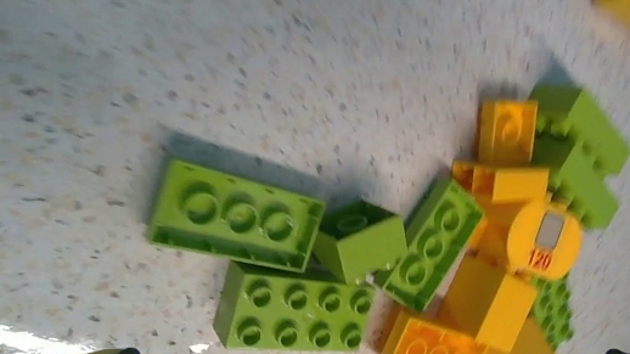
**Question:** If a zoomed-in crop is centered on the long green brick near (x=215, y=213) and I want it on the glossy yellow-orange brick near (x=423, y=353) instead, which way do I slide the crop, right or left?
**Answer:** right

**Question:** After a quarter turn clockwise of the image, which of the long green brick near (x=215, y=213) or the glossy yellow-orange brick near (x=423, y=353) lies closer to the right edge?
**Answer:** the long green brick

**Question:** The gripper is over the long green brick near (x=215, y=213) and must go to the glossy yellow-orange brick near (x=423, y=353). Which way across the image should it move, right or left?
**Answer:** right

